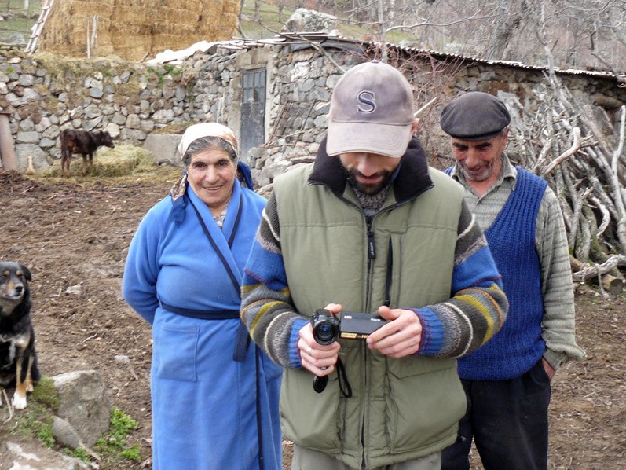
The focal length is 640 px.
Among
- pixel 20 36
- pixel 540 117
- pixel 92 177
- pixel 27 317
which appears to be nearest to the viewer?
pixel 27 317

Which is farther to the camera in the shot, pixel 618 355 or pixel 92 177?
pixel 92 177

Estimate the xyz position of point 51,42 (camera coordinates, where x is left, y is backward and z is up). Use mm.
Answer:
(7023, -17096, 5157)

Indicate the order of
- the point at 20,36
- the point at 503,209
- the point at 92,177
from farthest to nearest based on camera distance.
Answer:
the point at 20,36 → the point at 92,177 → the point at 503,209

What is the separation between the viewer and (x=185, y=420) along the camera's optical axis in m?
2.62

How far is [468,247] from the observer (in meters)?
1.80

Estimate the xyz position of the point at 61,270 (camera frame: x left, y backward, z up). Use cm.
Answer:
(265, -673, -38)

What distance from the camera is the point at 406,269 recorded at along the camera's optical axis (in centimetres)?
174

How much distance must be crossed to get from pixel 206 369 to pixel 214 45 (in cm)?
1293

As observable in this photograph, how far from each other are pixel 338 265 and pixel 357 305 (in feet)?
0.40

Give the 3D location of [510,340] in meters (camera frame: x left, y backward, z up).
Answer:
(-0.74, -2.43, -0.40)

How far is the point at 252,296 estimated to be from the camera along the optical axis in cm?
185

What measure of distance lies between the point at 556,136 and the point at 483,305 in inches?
284

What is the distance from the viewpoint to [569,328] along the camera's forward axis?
2442 mm

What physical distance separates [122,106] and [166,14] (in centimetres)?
391

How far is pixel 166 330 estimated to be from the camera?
2646 millimetres

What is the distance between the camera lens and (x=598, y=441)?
13.5 feet

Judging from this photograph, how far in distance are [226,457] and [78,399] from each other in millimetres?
1554

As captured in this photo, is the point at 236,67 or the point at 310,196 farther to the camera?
the point at 236,67

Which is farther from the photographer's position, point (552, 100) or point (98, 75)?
point (98, 75)

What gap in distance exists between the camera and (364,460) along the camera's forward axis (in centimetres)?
174

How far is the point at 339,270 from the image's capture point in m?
1.74

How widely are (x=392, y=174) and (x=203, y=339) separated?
1.20 metres
